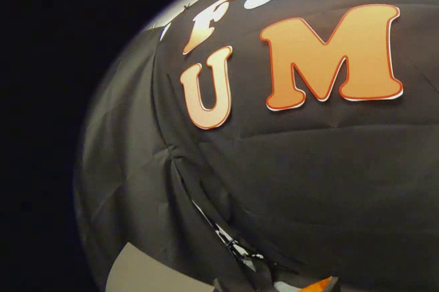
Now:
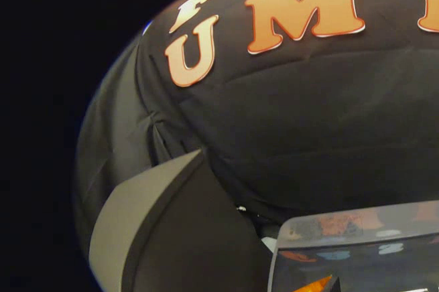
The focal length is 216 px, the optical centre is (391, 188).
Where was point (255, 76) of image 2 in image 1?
[277, 137]
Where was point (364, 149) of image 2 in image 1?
[392, 230]
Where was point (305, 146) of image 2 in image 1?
[329, 219]
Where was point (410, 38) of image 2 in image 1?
out of view
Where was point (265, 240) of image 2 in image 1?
[278, 284]
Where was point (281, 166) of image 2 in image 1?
[303, 231]
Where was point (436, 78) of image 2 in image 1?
out of view
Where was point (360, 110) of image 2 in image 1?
[392, 192]
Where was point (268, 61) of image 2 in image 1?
[290, 123]
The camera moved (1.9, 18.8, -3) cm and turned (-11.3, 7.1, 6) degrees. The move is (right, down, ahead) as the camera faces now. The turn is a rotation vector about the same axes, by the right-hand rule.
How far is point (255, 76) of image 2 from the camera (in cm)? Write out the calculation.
In image 1: (277, 137)
Lens distortion: too large to triangulate
Depth ≈ 50.6 cm
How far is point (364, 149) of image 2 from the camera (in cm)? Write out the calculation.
In image 1: (392, 230)
Lens distortion: too large to triangulate
Depth ≈ 78.2 cm
